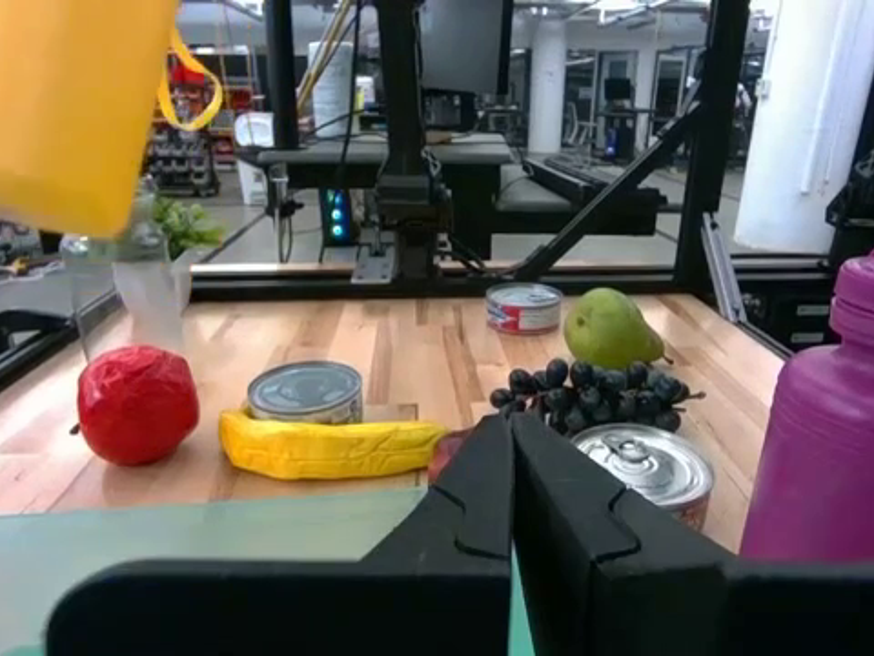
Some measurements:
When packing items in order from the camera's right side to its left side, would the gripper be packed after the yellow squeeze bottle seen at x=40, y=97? no
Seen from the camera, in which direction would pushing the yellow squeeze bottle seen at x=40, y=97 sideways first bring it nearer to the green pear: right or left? right
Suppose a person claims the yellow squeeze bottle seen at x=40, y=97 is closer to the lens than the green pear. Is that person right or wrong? right
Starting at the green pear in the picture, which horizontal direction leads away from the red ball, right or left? right
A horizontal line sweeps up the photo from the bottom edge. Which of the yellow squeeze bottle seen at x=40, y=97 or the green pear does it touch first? the green pear
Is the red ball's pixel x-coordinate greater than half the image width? no
